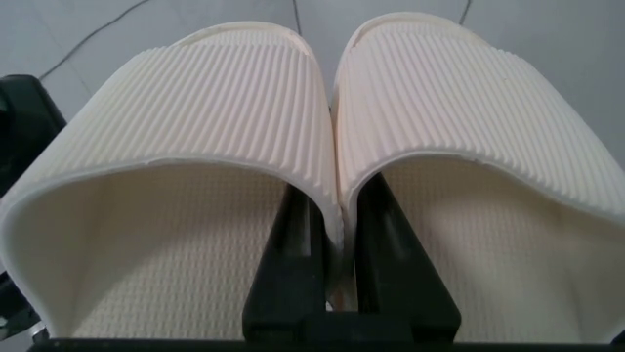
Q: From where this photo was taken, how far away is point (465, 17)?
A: Maybe 40.9 centimetres.
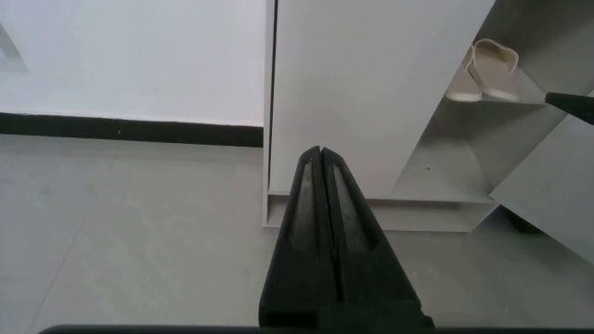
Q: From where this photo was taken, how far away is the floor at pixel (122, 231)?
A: Maybe 56.5 centimetres.
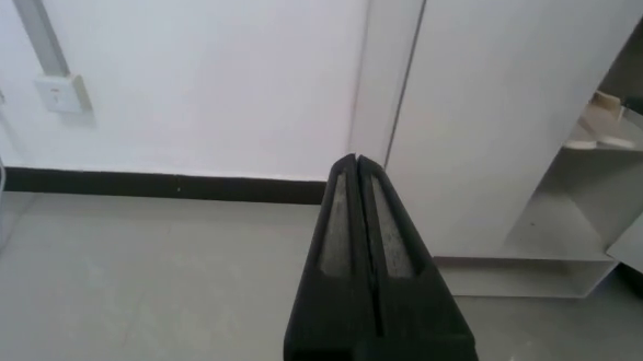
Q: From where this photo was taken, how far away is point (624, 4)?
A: Maybe 33.0 centimetres.
